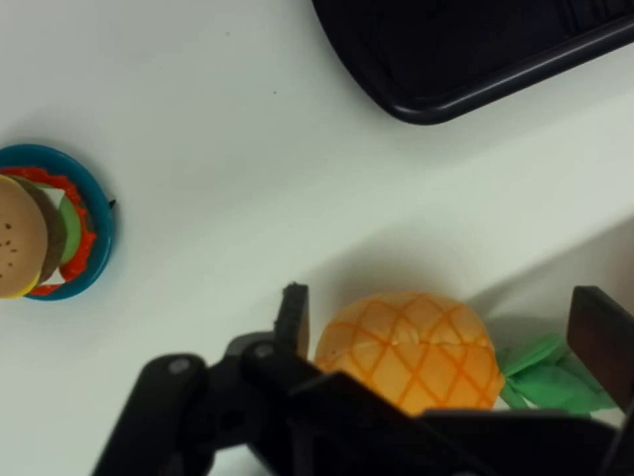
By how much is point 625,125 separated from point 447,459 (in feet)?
0.892

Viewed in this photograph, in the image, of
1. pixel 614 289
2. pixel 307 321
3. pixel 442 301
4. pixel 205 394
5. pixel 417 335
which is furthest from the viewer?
pixel 614 289

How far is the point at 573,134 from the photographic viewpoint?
275mm

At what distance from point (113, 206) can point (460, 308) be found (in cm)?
22.0

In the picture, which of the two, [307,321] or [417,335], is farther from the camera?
[417,335]

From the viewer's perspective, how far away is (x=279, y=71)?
0.943 ft

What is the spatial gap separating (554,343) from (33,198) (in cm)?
30.0

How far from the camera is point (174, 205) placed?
0.308 metres

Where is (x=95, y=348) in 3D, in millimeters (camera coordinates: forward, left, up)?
(330, 146, -74)

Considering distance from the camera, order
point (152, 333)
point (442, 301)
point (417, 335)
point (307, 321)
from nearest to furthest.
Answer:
1. point (307, 321)
2. point (417, 335)
3. point (442, 301)
4. point (152, 333)

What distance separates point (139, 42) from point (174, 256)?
13.0 cm

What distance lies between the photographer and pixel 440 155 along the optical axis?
285mm

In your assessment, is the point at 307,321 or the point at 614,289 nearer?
the point at 307,321

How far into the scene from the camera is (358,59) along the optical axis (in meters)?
0.254

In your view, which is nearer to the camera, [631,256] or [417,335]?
[417,335]

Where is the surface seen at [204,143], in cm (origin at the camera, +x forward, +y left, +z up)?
(29.9, 6.8, 5.7)

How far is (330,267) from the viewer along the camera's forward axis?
11.96 inches

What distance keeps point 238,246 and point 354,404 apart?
0.227 metres

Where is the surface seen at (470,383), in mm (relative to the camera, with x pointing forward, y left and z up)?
(237, -76, -72)

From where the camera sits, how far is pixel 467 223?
290 millimetres

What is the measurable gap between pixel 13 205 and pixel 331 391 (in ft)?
0.773

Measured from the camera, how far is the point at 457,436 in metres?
0.087

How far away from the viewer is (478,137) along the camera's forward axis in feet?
0.922
